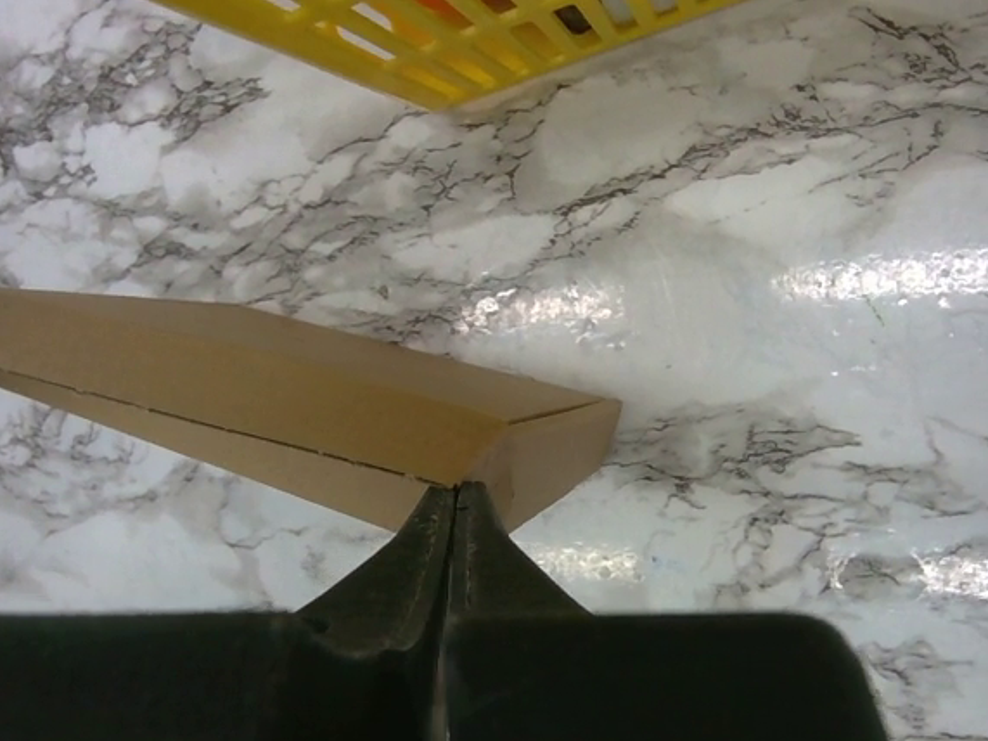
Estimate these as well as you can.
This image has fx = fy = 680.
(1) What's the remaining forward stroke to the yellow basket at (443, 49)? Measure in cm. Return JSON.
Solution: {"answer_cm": 15.8}
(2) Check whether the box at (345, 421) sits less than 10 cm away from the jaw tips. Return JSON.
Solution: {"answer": true}
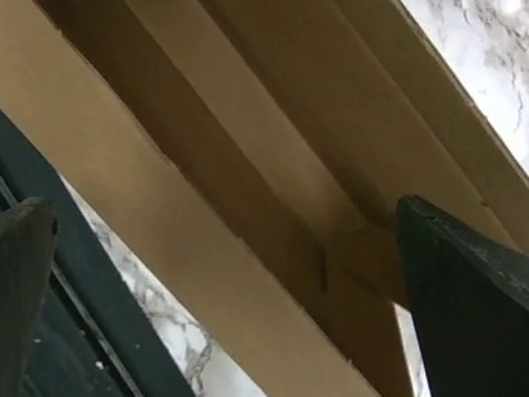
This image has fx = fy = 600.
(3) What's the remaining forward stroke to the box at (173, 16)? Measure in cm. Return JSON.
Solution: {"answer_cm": 13.3}
